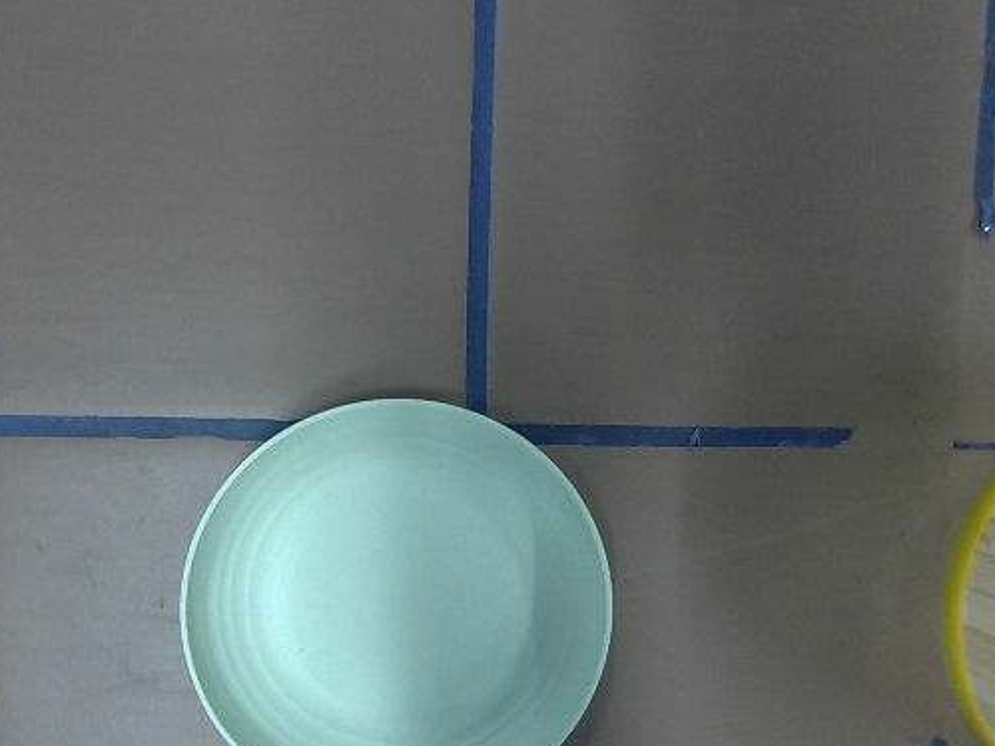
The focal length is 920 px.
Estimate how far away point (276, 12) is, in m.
0.425
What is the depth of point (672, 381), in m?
0.451
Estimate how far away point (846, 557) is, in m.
0.464
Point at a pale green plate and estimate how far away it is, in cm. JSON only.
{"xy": [399, 597], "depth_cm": 44.9}
